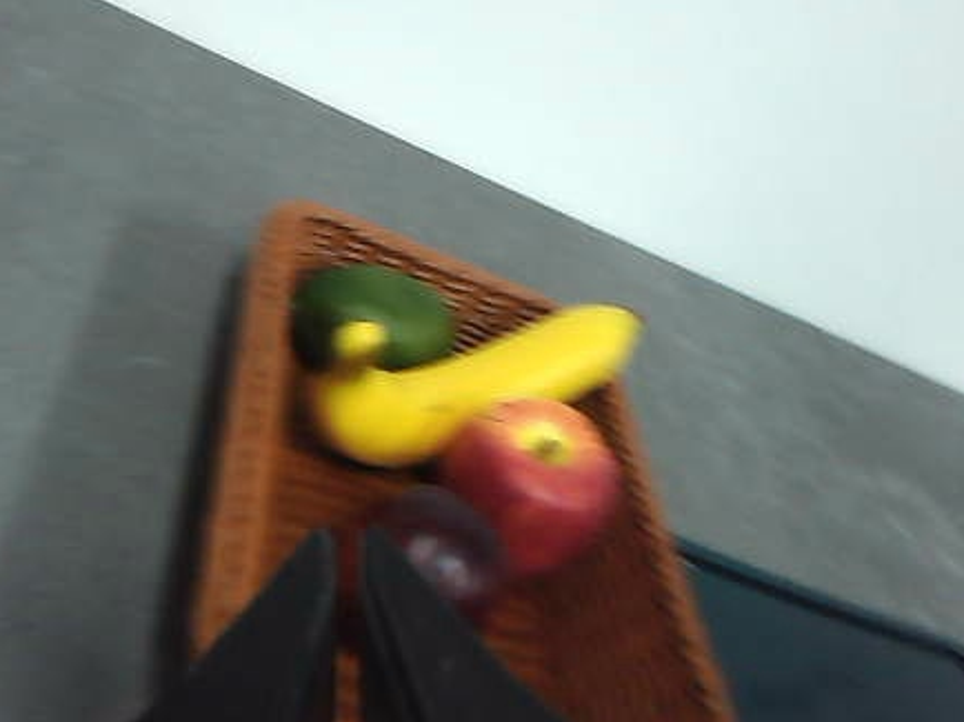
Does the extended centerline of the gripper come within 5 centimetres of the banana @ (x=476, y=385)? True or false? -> False.
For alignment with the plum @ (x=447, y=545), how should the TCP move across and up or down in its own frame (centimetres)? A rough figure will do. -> Aligning the claw with the plum @ (x=447, y=545) in the gripper frame takes 3 centimetres to the right and 12 centimetres down.
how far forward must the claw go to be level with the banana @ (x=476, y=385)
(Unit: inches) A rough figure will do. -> About 12 inches.
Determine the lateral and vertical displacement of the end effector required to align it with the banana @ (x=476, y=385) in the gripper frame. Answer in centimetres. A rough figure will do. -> Move 6 centimetres to the right and 11 centimetres down.
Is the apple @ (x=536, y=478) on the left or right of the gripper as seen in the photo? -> From what I can see, right.
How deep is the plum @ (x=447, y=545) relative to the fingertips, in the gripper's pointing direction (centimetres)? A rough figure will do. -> Roughly 19 centimetres ahead of the tips.
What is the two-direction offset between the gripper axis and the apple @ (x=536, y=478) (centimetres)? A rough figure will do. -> Aligning the claw with the apple @ (x=536, y=478) in gripper coordinates takes 7 centimetres to the right and 12 centimetres down.
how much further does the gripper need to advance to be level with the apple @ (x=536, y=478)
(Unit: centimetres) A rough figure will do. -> 24 centimetres more.
